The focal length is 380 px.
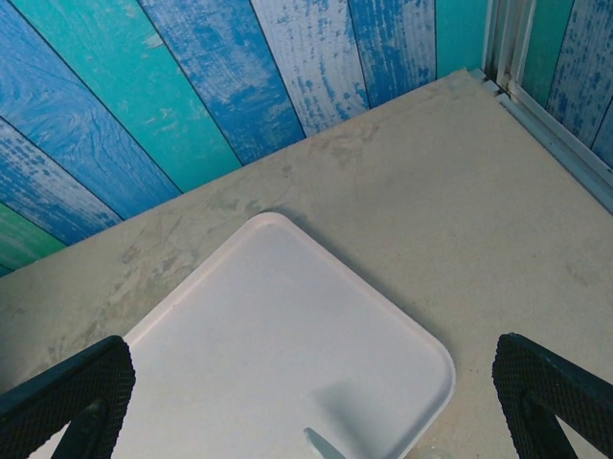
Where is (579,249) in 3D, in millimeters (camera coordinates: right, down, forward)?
(236, 19, 321)

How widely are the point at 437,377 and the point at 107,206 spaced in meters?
0.456

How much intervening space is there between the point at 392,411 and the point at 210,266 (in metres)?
0.239

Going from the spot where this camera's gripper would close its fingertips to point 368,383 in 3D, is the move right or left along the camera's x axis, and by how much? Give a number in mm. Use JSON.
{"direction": "right", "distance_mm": 50}

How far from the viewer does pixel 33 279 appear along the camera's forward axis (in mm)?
509

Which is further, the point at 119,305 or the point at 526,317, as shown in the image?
the point at 119,305

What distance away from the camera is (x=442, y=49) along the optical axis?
1.507ft

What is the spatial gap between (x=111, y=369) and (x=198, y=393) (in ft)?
0.981

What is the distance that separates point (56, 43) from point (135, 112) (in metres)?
0.094

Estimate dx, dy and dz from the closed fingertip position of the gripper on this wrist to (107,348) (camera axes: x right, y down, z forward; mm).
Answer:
(-47, -5, -10)

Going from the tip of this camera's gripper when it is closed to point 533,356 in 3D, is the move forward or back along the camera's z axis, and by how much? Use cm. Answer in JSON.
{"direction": "back", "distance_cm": 1.7}

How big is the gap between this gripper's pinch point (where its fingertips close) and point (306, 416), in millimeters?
254

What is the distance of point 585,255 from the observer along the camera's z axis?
0.317 m

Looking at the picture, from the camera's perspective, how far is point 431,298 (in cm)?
33.7

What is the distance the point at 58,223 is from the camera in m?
0.510

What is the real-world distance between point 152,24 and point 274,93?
14.6 cm

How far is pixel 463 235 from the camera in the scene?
359mm

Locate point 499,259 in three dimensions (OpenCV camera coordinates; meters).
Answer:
(0.174, 0.029, 0.337)

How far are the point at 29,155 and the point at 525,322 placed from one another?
537mm

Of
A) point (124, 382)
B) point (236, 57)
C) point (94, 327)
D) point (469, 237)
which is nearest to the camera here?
point (124, 382)

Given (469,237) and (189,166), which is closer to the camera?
(469,237)

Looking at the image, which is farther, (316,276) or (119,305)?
(119,305)

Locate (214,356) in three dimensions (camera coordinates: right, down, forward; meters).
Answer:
(-0.091, 0.127, 0.368)

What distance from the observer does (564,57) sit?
1.303 ft

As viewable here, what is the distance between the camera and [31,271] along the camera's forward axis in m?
0.518

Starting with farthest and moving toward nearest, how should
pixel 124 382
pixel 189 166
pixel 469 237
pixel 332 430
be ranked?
1. pixel 189 166
2. pixel 469 237
3. pixel 332 430
4. pixel 124 382

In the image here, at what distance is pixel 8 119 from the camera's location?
0.390m
